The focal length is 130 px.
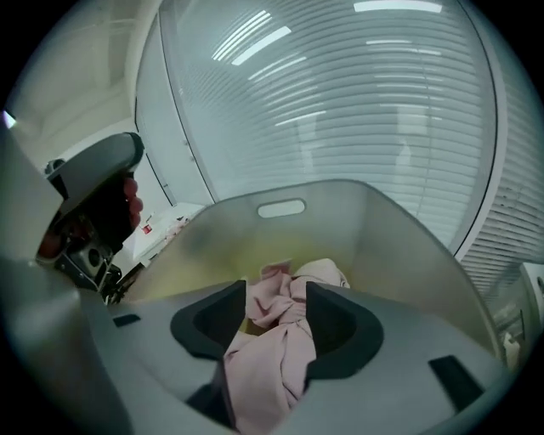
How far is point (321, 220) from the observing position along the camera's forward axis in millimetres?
220

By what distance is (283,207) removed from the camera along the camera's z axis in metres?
0.221

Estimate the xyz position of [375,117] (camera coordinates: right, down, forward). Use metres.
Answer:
(0.212, -0.211, 0.184)

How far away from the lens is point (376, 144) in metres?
0.214

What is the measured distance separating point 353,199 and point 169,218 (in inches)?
47.02

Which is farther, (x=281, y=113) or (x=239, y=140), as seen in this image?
(x=239, y=140)

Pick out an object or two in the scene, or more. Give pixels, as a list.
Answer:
- pink garment (273, 358)
- basket (383, 225)

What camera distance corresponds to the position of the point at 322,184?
0.612 ft

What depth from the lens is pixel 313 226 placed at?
23.0cm

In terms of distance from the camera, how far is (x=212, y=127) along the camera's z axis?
1.468 ft

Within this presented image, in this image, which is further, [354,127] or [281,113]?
[281,113]

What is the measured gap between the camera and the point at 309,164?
34.0 cm

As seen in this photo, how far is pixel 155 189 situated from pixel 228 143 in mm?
2377

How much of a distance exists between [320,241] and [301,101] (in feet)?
1.095

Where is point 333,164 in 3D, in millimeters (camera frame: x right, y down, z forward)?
(156, -141, 302)

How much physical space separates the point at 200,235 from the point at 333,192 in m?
0.222

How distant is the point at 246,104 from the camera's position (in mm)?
322

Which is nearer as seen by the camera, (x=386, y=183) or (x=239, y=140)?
(x=386, y=183)
